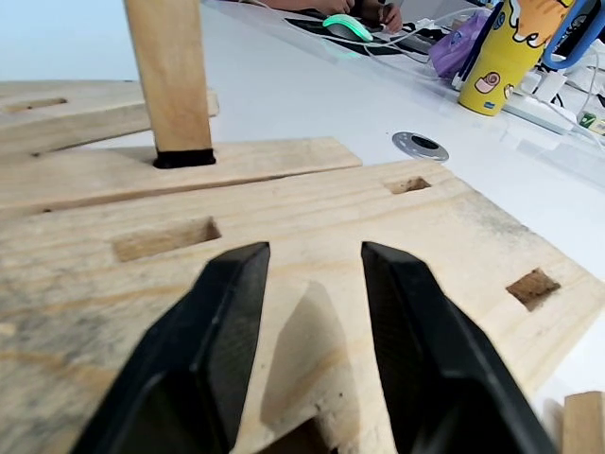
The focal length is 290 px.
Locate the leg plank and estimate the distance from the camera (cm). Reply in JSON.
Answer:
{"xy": [95, 175], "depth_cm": 12.6}

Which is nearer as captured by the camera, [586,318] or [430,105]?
[586,318]

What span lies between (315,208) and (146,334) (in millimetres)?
97

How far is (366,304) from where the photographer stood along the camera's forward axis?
10.8cm

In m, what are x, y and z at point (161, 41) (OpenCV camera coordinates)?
(-0.057, -0.079, 0.113)

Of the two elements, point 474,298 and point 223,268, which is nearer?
point 223,268

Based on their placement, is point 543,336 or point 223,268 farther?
point 543,336

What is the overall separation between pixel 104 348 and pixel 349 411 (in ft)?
0.23

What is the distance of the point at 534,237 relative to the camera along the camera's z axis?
0.17 metres

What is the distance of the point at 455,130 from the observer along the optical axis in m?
0.37

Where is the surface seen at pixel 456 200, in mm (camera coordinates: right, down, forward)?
(94, -26, 180)

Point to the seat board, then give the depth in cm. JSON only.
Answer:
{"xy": [454, 217], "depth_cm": 16.5}

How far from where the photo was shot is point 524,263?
0.15 meters

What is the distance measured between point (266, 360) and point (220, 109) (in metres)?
0.23

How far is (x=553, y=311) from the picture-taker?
0.420 ft

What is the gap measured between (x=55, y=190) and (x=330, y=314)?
0.12m

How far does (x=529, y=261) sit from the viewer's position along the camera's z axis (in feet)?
0.49

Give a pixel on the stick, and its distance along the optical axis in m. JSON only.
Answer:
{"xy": [169, 67], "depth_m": 0.120}

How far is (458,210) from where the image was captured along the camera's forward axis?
0.17m

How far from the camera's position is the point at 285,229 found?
0.13m
